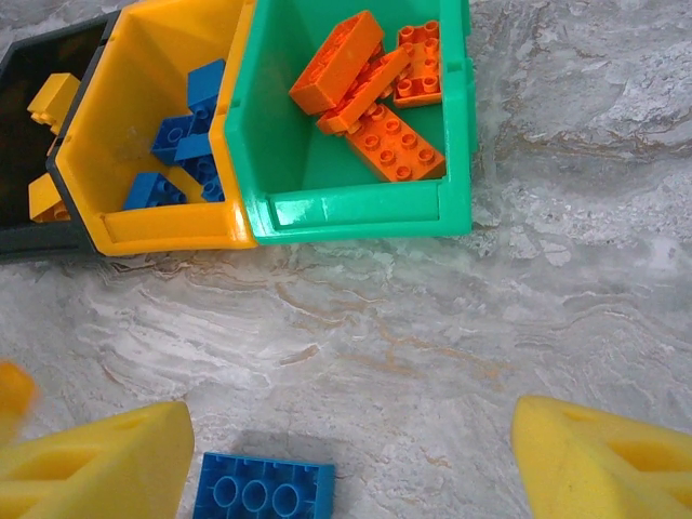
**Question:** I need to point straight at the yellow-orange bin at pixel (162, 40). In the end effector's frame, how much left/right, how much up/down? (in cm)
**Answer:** 14.2 cm to the left and 8.7 cm up

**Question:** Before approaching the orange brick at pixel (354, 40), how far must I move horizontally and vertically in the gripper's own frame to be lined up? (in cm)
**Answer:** 0.4 cm to the right and 8.4 cm up

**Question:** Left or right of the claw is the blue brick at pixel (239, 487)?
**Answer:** left

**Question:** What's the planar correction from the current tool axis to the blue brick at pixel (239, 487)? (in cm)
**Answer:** 5.2 cm to the left and 11.1 cm down

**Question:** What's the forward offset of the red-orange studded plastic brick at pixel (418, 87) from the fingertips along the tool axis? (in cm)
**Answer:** 21.8 cm

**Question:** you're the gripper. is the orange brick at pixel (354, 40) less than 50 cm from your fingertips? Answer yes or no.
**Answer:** yes

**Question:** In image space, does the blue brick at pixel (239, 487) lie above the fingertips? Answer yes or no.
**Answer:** no

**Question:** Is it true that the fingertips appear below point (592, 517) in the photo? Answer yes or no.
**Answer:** no

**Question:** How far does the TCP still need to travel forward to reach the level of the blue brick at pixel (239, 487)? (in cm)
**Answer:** 6.5 cm

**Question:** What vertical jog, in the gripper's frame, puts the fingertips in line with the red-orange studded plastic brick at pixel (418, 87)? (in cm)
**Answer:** 5.7 cm up

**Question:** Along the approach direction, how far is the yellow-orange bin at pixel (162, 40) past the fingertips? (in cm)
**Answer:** 29.3 cm

